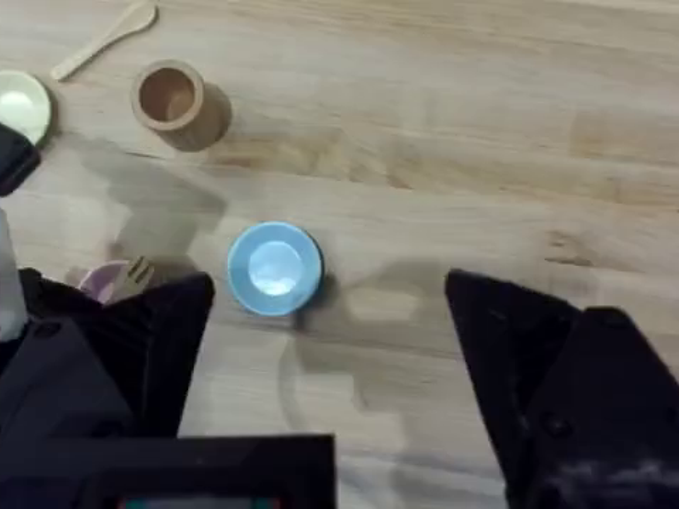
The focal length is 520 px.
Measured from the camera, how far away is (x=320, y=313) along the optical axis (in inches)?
17.02

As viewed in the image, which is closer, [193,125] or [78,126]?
[193,125]

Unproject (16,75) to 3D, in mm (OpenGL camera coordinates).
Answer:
(-286, 159, -446)

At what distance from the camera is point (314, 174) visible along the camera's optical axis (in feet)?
1.45

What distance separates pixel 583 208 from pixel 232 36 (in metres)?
0.34

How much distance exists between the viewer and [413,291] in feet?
1.42

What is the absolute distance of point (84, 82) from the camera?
0.46 m

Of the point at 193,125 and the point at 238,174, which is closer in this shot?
the point at 193,125

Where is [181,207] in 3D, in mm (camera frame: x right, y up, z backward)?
(-136, 41, -443)

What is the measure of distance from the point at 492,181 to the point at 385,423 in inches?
8.63

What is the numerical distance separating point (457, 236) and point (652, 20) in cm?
25.1

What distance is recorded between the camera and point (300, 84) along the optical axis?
44.9 centimetres

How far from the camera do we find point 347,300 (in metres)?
0.43

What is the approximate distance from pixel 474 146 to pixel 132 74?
1.009ft

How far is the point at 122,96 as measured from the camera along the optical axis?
1.485ft

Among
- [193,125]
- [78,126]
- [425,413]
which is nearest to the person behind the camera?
[193,125]

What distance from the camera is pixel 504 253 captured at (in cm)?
43.2

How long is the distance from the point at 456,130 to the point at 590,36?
14.2cm

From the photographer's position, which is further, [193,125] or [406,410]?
[406,410]

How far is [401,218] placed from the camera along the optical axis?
43.7 centimetres

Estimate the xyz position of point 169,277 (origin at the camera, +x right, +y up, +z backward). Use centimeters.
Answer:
(-14.5, -2.0, -43.8)

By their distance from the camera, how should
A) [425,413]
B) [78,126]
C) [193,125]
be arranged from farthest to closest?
[78,126], [425,413], [193,125]

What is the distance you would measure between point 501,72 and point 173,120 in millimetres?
276
